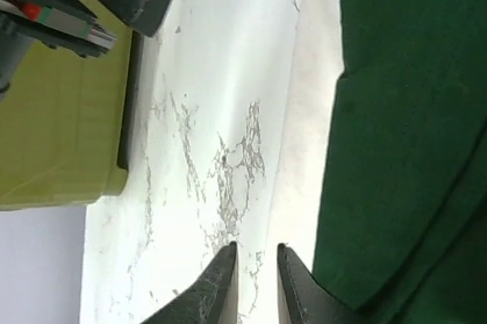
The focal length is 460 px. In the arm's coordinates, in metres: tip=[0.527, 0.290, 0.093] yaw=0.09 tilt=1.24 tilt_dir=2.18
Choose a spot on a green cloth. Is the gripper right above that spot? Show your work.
Green cloth: at (480, 182)
Going straight down, the gripper lands at: (377, 251)
Offset right in the image ≈ 0.044 m
Offset up in the image ≈ 0.024 m
Image right, in the arm's axes = (cos(yaw), sin(yaw)) = (cos(0.09), sin(0.09)) = (0.996, 0.090)
Image up, in the arm's axes = (-sin(yaw), cos(yaw)) = (-0.090, 0.996)
Move = offset right × image right + offset up × image up = 0.044 × (0.996, 0.090) + 0.024 × (-0.090, 0.996) = (0.042, 0.028) m
New position = tip + move = (0.527, 0.290) + (0.042, 0.028) = (0.569, 0.318) m
Length of the move = √(0.042² + 0.028²) = 0.050 m
Lined up (within 0.02 m)? 0.050 ≥ 0.02, so no
